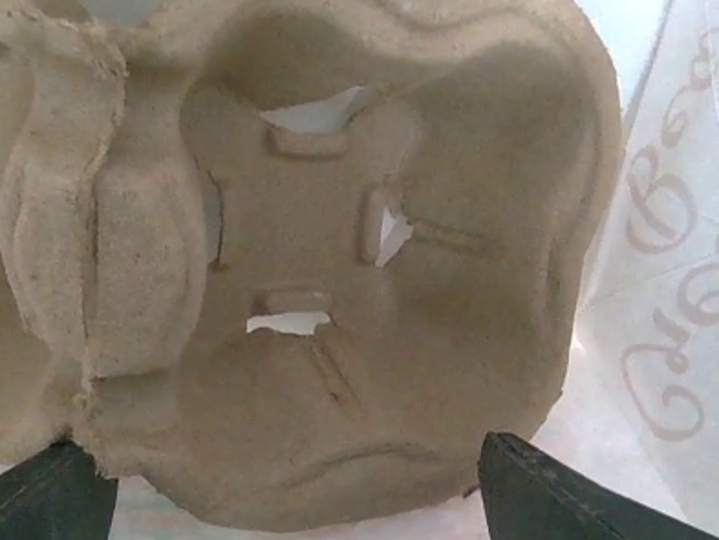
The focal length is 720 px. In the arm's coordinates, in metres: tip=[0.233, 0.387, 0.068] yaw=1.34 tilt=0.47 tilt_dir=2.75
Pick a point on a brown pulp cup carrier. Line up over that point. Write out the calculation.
Brown pulp cup carrier: pixel (269, 235)
Where the gripper would land: (294, 448)
Gap right in the image ≈ -0.004 m
Gap up in the image ≈ 0.038 m
Image right, in the arm's axes = (cos(yaw), sin(yaw)) = (cos(1.34), sin(1.34)) = (0.229, 0.973)
Image up, in the arm's axes = (-sin(yaw), cos(yaw)) = (-0.973, 0.229)
Move = gap right · image right + gap up · image up = -0.004 · (0.229, 0.973) + 0.038 · (-0.973, 0.229) = (-0.038, 0.005) m
Target = tip + move = (0.233, 0.387) + (-0.038, 0.005) = (0.195, 0.392) m
Length of the move = √((-0.038)² + 0.005²) = 0.038 m
Lined up to begin with (within 0.02 m)? 0.038 ≥ 0.02, so no
